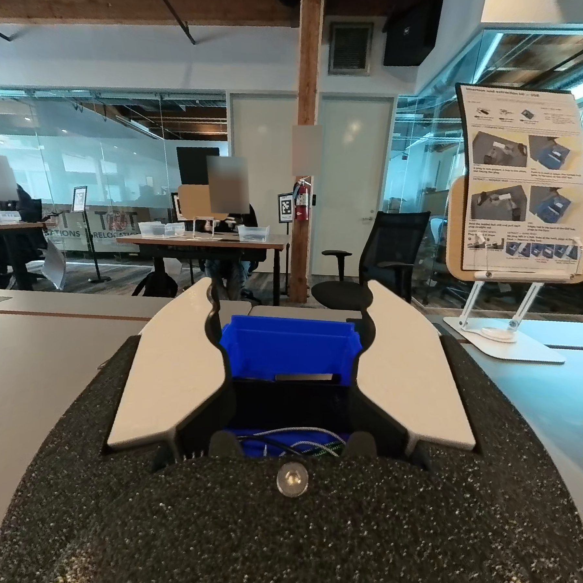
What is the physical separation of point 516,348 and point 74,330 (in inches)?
39.21

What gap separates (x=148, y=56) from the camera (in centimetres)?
345.6

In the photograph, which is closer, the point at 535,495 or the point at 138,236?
the point at 535,495

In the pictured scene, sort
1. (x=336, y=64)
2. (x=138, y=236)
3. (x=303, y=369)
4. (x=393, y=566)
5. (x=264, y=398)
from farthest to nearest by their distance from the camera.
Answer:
(x=336, y=64) → (x=138, y=236) → (x=303, y=369) → (x=264, y=398) → (x=393, y=566)

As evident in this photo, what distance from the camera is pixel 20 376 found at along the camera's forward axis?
422 millimetres

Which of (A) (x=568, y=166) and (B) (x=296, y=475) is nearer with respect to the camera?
(B) (x=296, y=475)

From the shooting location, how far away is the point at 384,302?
4.11 inches

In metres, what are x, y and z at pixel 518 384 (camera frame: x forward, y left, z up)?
(0.464, -0.408, -0.169)

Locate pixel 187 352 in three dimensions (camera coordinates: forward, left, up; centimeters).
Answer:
(8.0, 3.2, -1.9)

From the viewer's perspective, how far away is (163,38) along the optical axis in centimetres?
339.2

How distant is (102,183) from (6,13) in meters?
1.977

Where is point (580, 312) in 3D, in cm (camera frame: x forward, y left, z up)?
(291.0, -323.0, -25.0)

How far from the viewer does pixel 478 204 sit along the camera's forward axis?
578 millimetres

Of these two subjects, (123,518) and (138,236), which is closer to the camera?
(123,518)

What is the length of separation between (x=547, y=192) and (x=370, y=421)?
79.2 cm

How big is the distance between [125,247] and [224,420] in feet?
17.549

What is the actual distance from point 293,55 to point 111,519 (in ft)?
14.629

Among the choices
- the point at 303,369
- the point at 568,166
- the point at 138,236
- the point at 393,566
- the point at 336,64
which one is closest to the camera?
the point at 393,566

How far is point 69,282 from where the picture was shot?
335.7 cm

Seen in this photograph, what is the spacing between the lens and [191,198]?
1.885 meters

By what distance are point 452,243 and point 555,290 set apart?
13.030 feet

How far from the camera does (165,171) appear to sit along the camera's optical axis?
3.987 meters

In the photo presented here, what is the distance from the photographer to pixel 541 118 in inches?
24.02
